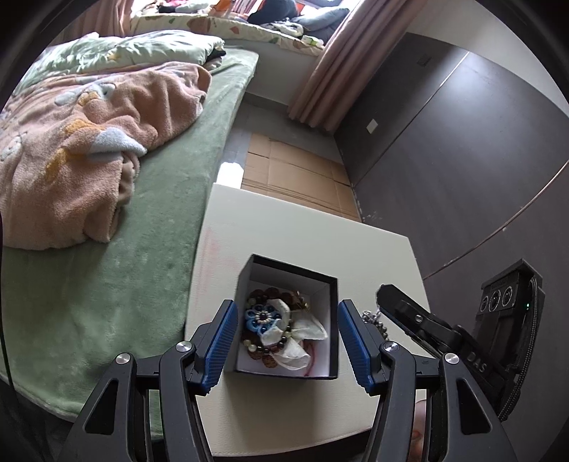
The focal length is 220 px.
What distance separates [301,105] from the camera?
4.363 ft

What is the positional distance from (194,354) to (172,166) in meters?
0.313

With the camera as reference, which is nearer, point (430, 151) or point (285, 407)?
point (285, 407)

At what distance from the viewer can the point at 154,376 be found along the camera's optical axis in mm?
61

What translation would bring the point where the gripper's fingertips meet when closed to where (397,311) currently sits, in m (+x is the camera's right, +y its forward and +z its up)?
(0.078, 0.003, -0.010)

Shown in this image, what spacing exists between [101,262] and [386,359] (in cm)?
27.9

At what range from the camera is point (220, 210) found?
0.294m

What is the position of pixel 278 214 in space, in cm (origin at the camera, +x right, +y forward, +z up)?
(-1.2, 33.6, 5.0)

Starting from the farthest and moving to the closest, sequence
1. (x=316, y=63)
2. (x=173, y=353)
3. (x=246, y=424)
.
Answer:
(x=316, y=63) > (x=246, y=424) > (x=173, y=353)

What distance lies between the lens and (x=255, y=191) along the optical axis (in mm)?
970

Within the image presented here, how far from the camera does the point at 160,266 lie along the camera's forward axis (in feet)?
0.727

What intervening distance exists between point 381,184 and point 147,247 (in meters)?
1.125

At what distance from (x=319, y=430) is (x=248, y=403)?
0.095m

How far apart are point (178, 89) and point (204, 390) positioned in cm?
47.2

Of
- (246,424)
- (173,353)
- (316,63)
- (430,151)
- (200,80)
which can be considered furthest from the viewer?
(316,63)

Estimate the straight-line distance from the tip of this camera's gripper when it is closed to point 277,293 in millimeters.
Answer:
119

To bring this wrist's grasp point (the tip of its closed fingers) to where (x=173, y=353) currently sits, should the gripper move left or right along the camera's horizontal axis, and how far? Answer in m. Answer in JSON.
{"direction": "left", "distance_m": 0.044}

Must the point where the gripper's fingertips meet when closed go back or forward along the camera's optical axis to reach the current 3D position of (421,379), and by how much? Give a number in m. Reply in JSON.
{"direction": "back", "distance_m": 0.070}

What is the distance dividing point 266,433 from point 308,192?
1073mm

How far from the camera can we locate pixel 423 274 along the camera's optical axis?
0.735 metres

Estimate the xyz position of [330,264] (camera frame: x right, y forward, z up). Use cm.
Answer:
(6.7, 32.8, -2.7)

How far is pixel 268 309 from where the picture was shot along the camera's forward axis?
220 millimetres

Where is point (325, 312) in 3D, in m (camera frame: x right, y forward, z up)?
(0.044, 0.234, -0.073)

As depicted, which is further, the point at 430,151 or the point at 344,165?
the point at 344,165

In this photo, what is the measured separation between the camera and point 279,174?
3.608 feet

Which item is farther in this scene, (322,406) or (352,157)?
(352,157)

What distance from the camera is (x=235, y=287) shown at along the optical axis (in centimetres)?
24.8
